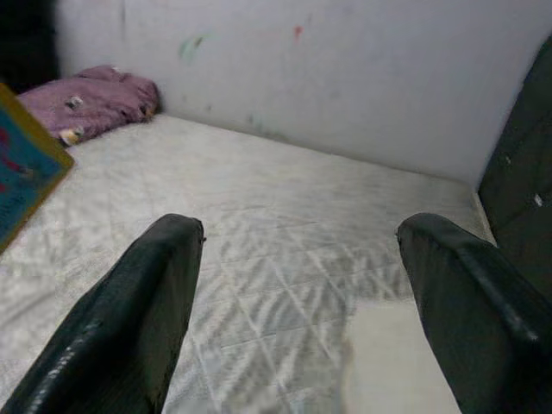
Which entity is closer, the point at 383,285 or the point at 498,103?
the point at 383,285

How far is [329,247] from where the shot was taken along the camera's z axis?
778 millimetres

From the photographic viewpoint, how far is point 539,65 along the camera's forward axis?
89.5 cm

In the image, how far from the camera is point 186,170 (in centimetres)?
103.4

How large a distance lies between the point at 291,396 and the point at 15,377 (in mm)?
368

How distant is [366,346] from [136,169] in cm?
81.2

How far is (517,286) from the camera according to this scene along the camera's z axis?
63mm

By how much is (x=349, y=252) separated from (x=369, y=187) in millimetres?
337

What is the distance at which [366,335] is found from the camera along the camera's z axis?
0.472 meters

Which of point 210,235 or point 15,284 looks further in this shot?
point 210,235

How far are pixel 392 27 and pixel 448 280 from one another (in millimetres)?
1151

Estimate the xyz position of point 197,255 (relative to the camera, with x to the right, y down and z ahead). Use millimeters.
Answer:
(-23, 15, 101)

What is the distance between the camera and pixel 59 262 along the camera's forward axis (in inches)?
25.83

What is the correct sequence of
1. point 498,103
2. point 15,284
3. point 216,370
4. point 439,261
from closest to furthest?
point 439,261, point 216,370, point 15,284, point 498,103

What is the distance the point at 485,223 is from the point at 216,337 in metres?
0.759

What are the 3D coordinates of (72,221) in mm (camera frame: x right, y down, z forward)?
(-450, 40, 772)

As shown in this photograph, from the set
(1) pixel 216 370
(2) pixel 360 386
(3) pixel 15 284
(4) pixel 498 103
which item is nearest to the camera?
(2) pixel 360 386

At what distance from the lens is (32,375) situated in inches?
2.06

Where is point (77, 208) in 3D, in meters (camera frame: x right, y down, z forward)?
(-0.466, 0.012, 0.816)

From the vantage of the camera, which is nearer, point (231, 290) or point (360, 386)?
point (360, 386)

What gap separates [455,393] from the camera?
0.074 meters

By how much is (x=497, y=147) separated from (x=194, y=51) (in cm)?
108.9

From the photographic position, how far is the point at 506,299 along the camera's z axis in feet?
0.200
